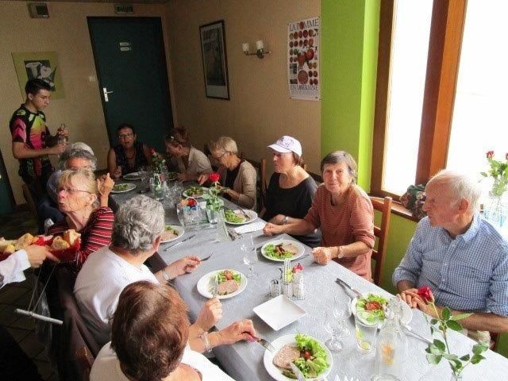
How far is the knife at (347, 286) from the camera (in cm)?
147.1
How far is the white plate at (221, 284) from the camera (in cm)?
156.2
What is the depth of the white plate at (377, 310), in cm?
127.1
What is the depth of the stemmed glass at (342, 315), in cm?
131.2
